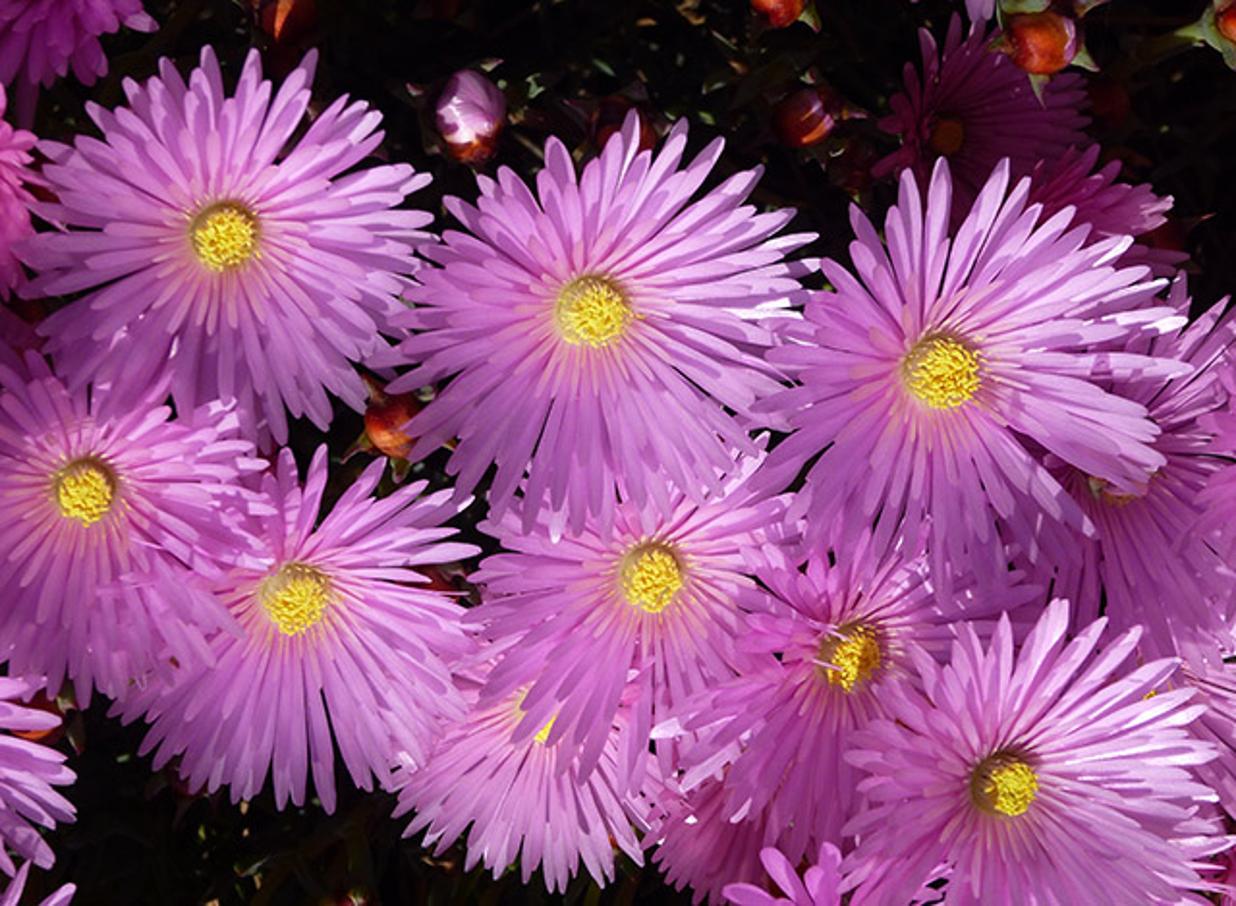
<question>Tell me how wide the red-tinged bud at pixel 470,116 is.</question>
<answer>Probably around 0.3 in.</answer>
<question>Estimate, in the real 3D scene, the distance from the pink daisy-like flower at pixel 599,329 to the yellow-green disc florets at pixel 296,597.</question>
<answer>I get 2.0 in.</answer>
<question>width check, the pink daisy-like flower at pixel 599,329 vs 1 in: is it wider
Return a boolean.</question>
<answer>True</answer>
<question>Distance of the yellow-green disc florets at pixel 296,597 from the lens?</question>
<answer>The camera is 9.7 in from the yellow-green disc florets at pixel 296,597.</answer>
